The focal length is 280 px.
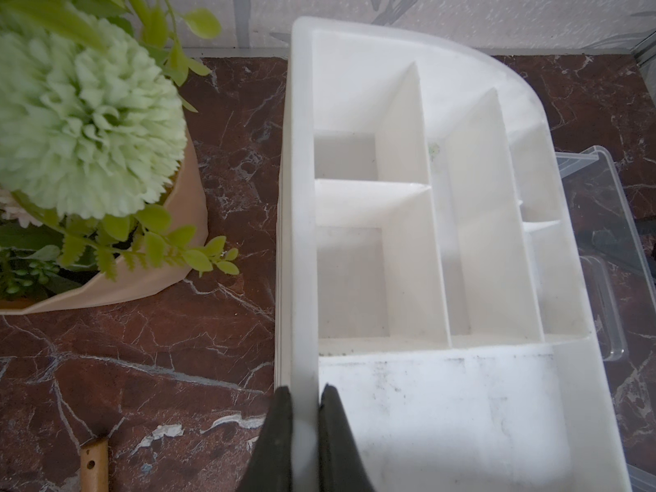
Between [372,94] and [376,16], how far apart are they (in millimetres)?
394

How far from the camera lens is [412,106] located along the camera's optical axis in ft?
0.467

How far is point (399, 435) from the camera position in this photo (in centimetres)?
14.3

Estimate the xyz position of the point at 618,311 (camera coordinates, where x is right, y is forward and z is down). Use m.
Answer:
(0.434, 0.449, 0.092)

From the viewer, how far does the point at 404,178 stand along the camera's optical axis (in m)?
0.148

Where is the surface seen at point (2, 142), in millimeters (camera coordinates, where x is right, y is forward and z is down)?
(-91, 70, -27)

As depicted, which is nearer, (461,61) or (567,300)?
(461,61)

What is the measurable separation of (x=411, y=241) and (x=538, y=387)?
112 mm

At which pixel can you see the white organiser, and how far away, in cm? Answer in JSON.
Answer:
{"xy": [301, 213], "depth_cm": 9.8}

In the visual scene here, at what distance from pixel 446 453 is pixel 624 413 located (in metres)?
0.452

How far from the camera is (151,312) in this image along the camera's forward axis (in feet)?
1.031

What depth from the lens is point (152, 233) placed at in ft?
0.438

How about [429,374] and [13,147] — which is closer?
[13,147]

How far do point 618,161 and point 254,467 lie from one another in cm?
72.1

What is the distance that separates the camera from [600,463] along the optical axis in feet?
0.498

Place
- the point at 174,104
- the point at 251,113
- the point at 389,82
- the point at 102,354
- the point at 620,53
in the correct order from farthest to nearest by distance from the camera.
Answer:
the point at 620,53 → the point at 251,113 → the point at 102,354 → the point at 389,82 → the point at 174,104

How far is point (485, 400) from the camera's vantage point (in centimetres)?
15.8

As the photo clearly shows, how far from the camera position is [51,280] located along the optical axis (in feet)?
0.547
